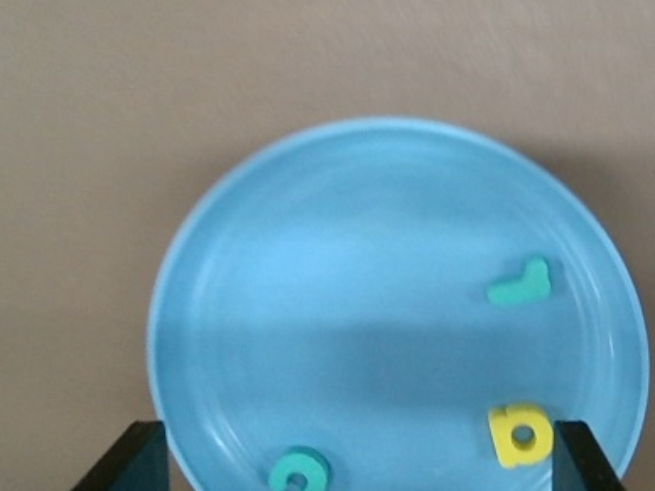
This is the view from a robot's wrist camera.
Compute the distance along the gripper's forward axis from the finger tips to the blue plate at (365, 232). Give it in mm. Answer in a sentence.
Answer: The along-axis distance from the fingertips to the blue plate at (365, 232) works out to 107 millimetres.
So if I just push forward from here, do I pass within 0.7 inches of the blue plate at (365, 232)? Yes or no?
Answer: no
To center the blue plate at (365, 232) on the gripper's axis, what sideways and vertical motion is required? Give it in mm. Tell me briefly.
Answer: Move the gripper 5 millimetres left and 35 millimetres up.
